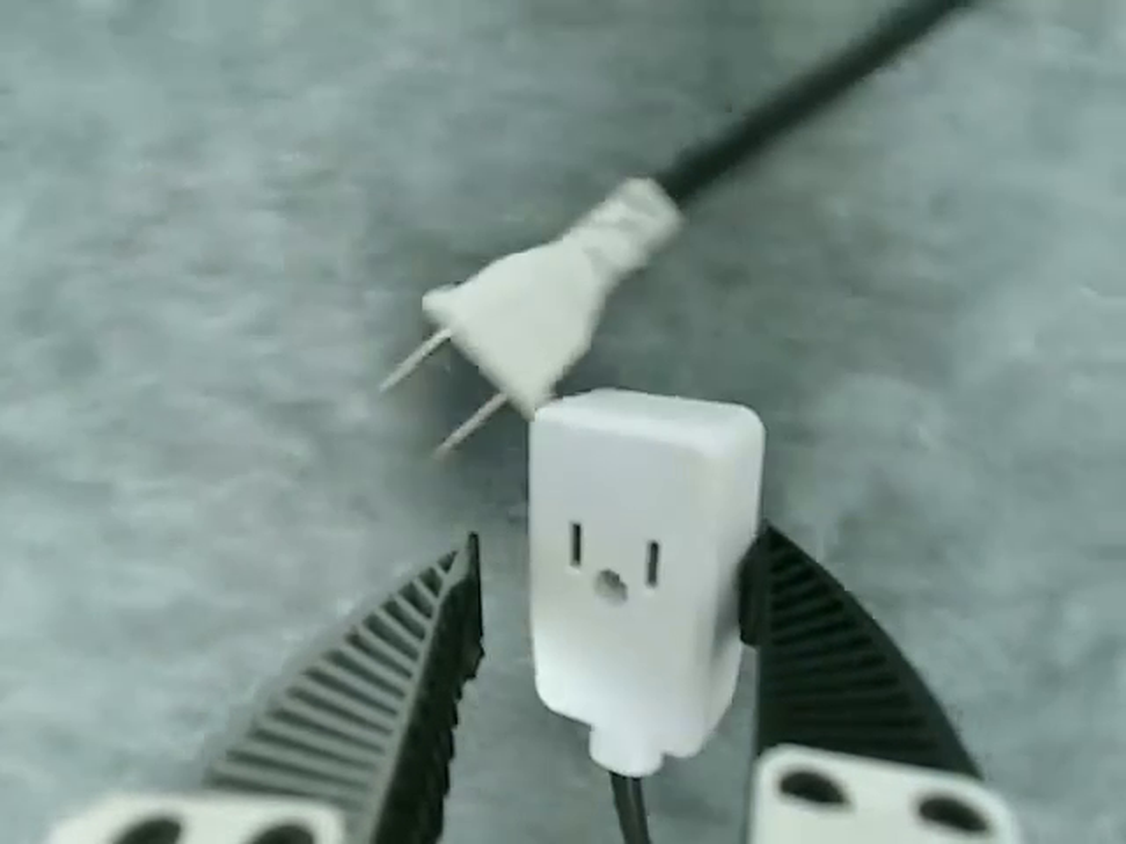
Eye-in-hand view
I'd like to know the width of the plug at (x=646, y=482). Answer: Just about 2.9cm.
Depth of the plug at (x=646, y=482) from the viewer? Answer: The camera is 10.6cm from the plug at (x=646, y=482).
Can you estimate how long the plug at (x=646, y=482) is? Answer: Roughly 5.6cm.
